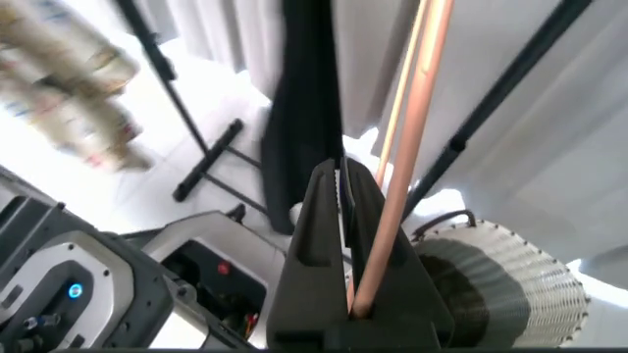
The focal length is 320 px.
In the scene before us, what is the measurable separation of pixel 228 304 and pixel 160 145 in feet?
2.462

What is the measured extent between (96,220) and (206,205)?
1.306 feet

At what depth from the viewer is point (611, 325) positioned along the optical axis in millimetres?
998

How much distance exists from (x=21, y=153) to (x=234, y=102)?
86.4 cm

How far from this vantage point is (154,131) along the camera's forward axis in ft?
4.237

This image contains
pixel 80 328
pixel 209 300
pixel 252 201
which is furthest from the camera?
pixel 252 201

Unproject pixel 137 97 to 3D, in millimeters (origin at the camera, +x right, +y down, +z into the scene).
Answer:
(-748, -336, 1350)

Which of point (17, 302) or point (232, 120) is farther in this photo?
point (232, 120)

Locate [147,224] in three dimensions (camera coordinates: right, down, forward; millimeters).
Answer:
(-610, 178, 1169)

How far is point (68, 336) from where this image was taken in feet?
1.183

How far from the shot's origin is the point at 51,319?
36.9 cm

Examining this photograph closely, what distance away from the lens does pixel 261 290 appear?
0.850 m

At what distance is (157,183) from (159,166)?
73mm

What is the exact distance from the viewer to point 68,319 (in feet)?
1.222

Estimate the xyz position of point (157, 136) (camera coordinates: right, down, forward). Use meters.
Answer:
(-0.629, -0.159, 1.284)

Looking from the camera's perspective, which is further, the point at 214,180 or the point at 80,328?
the point at 214,180

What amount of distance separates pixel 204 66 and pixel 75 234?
1153 millimetres

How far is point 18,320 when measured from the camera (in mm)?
364

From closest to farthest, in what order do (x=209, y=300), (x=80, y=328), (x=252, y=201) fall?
(x=80, y=328), (x=209, y=300), (x=252, y=201)

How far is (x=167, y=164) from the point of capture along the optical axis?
4.081ft

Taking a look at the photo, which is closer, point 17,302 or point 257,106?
point 17,302

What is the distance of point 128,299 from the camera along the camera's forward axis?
1.209ft

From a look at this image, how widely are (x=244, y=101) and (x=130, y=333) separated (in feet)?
3.604
